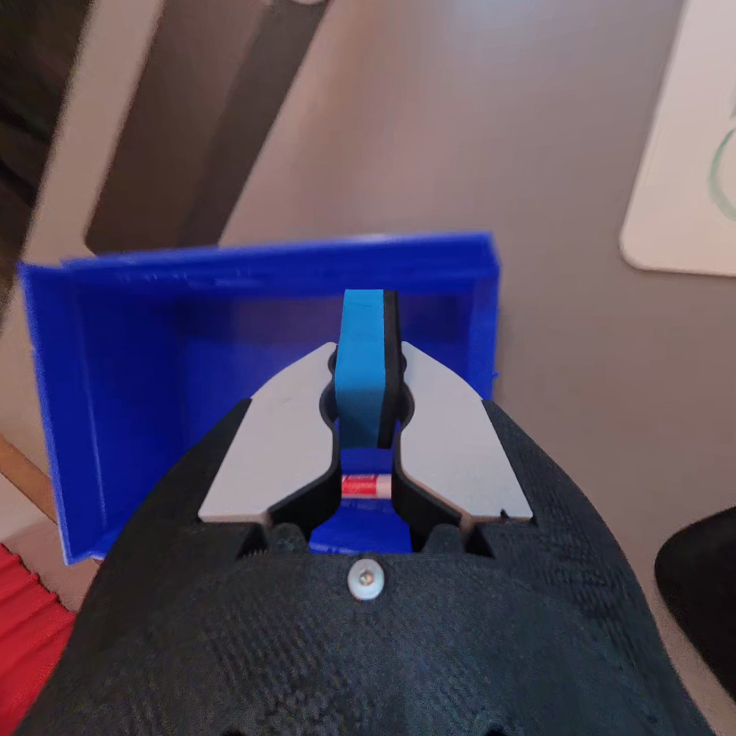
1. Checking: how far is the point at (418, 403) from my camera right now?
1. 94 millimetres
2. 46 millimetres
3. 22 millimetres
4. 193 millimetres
1.
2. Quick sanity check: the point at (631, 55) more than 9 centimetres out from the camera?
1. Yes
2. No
1.
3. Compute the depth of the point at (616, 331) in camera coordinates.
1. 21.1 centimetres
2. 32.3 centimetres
1.
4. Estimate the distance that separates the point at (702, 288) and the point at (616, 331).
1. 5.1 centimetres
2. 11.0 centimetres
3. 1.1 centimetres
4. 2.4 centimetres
1.
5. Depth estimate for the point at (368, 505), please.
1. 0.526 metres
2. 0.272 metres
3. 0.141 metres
2.
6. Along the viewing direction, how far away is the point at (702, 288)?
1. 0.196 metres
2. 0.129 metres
1.
